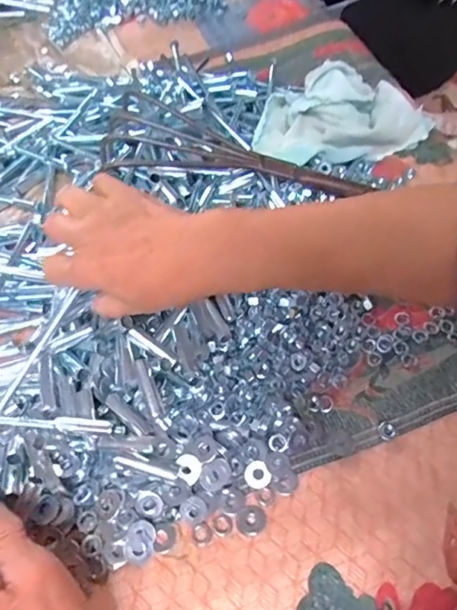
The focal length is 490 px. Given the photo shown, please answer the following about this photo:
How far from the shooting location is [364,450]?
35.2cm

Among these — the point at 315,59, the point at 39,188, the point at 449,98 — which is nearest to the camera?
the point at 39,188

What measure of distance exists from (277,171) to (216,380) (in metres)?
0.213

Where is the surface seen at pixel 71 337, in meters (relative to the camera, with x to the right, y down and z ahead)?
(-0.123, 0.026, 0.381)

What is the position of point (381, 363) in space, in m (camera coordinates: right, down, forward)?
(0.127, 0.049, 0.397)

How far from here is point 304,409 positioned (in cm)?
37.3

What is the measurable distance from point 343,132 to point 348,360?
0.802ft

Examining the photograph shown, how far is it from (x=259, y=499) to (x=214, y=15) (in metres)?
0.718

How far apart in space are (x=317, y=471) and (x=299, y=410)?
4.8 cm

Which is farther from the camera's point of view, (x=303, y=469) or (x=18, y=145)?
(x=18, y=145)

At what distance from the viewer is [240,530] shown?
0.316m

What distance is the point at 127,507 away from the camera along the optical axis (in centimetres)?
32.0

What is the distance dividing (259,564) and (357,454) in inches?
4.18

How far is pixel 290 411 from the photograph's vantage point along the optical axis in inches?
14.34

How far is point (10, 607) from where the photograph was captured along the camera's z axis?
0.232 meters

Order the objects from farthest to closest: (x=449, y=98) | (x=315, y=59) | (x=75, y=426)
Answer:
(x=449, y=98)
(x=315, y=59)
(x=75, y=426)

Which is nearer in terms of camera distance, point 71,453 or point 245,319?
point 71,453

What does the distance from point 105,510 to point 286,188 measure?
337 mm

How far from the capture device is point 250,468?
1.120 feet

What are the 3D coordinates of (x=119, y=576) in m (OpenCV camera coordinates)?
(-0.070, 0.174, 0.303)

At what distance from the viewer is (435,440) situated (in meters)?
0.353

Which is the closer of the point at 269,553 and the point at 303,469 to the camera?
the point at 269,553

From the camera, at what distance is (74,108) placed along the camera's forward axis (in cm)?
57.4
